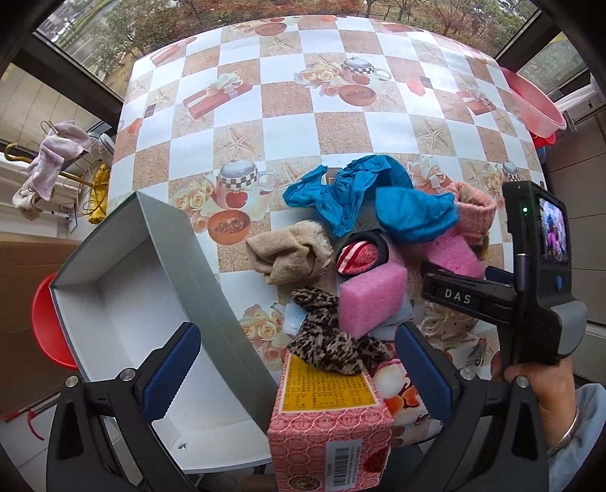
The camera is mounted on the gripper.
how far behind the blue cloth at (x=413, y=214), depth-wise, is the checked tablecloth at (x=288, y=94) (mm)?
68 mm
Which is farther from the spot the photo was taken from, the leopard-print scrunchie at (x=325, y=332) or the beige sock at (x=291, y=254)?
the beige sock
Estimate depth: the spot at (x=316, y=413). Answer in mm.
127 mm
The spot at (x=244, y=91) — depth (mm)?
257 mm
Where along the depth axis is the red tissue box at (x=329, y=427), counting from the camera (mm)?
111 mm
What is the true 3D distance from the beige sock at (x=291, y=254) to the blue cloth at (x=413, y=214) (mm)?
116 mm
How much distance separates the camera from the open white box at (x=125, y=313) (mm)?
262 mm
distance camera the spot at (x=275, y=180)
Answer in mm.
258 mm
